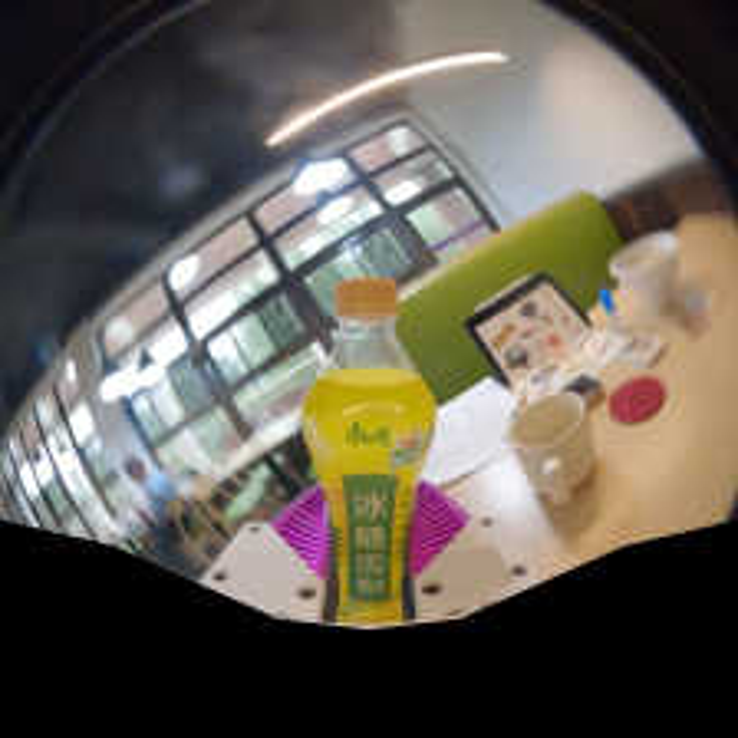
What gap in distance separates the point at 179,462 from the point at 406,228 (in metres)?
3.88

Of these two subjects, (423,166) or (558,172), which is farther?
(423,166)

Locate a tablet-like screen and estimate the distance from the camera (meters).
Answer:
(528, 331), 0.544 meters

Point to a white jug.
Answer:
(650, 278)

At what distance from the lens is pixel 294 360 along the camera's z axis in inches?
121.32

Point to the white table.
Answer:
[495,528]

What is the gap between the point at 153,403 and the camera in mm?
2748

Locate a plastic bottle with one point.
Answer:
(367, 446)

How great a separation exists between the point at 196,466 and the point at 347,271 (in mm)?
2955

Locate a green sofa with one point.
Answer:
(545, 248)

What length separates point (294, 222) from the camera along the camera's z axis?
9.331 ft

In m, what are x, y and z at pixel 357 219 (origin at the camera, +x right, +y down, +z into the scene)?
(-0.145, -1.612, 2.837)

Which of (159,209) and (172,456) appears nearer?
(159,209)

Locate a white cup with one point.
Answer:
(551, 439)

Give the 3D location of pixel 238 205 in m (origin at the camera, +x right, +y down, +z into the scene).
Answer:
(-1.501, -1.839, 2.641)

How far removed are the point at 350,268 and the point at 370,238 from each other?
1.287 feet

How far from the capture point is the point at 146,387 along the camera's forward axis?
2752 millimetres

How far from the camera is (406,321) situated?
1.20 meters

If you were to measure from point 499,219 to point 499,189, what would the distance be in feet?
1.45

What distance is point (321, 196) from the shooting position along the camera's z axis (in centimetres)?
219.1

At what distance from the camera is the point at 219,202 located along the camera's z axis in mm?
2446

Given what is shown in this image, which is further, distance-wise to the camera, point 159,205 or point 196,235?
point 196,235

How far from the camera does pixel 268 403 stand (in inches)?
123.17
